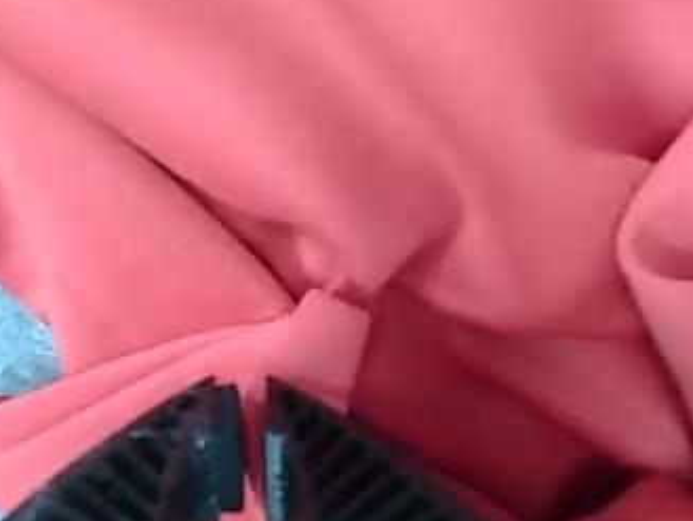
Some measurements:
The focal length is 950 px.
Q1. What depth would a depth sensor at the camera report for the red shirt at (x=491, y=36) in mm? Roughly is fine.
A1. 115

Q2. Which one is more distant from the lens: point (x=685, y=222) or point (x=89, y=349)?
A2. point (x=89, y=349)

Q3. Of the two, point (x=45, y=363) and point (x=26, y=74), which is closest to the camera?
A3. point (x=26, y=74)

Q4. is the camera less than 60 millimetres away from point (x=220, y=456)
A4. No

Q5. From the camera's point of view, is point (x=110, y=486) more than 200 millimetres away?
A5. No

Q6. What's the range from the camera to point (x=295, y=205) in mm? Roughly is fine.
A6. 126

